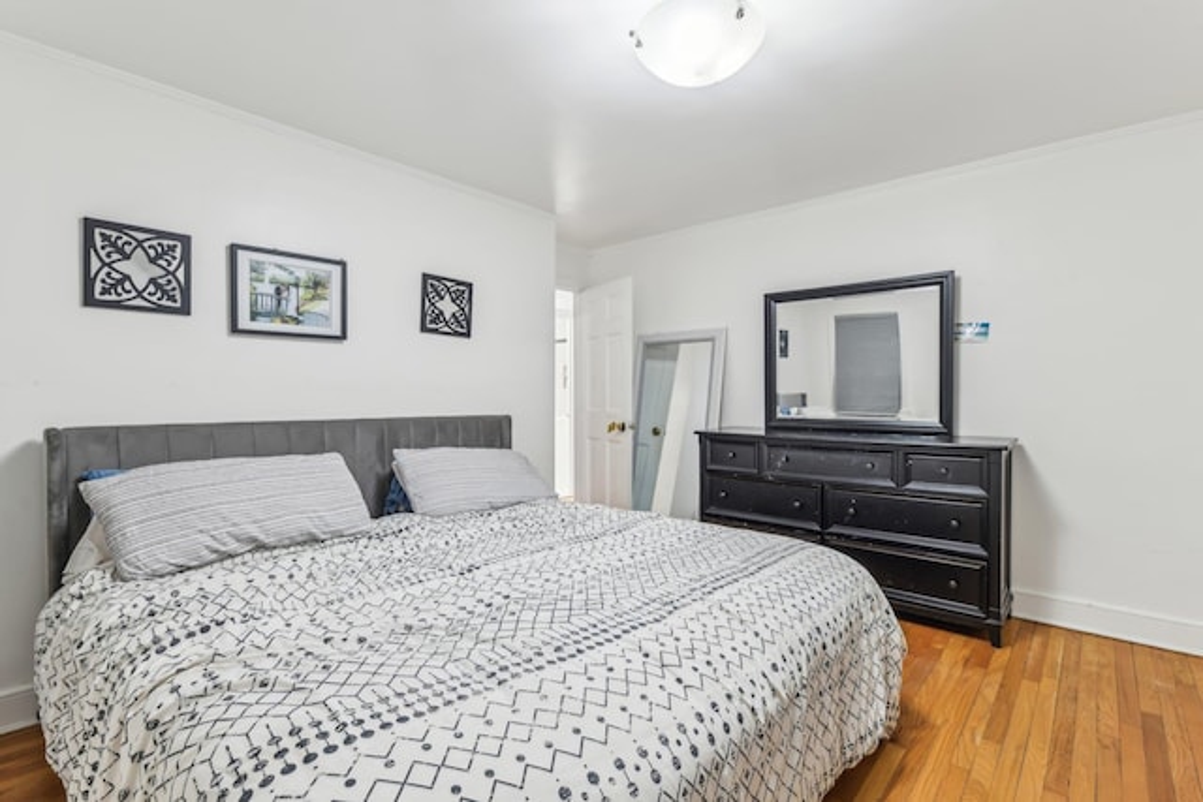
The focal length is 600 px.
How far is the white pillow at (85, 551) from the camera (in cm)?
195.6
